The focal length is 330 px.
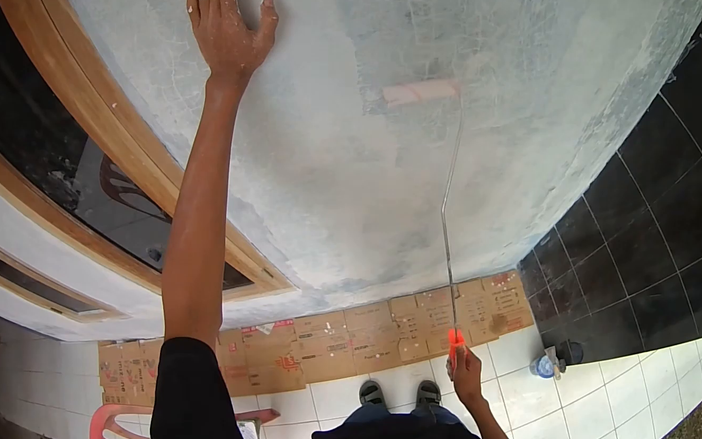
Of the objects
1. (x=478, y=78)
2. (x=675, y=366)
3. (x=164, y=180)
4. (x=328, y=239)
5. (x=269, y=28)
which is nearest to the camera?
(x=269, y=28)

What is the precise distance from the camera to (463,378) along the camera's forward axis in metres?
0.533

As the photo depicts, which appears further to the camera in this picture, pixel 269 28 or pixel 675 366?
pixel 675 366

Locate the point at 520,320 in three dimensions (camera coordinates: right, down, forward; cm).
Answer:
(85.6, 52.4, 145.1)

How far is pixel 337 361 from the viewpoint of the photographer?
149.6 centimetres

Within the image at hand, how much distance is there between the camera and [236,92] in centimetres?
33.7

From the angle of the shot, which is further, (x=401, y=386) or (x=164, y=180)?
(x=401, y=386)

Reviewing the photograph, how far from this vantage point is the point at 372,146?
1.844 feet

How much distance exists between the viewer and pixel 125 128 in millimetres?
402

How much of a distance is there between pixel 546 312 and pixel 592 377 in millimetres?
530

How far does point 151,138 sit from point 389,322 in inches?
53.98

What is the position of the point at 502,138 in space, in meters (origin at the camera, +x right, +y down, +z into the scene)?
(0.301, -0.165, 0.594)

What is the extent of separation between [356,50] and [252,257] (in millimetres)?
672

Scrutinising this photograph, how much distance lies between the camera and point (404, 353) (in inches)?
58.02

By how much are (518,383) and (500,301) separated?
0.452 metres

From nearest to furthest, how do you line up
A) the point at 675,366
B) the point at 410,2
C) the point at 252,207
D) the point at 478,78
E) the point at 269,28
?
1. the point at 269,28
2. the point at 410,2
3. the point at 478,78
4. the point at 252,207
5. the point at 675,366

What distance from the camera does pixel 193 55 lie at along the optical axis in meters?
0.327

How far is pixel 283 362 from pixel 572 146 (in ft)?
5.065

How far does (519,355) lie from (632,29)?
1.503m

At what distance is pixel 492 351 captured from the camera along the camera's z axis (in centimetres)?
140.6

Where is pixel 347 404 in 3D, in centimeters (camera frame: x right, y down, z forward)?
(-4.5, 88.4, 138.9)

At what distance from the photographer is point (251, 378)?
59.89 inches

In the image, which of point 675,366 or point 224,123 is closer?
point 224,123
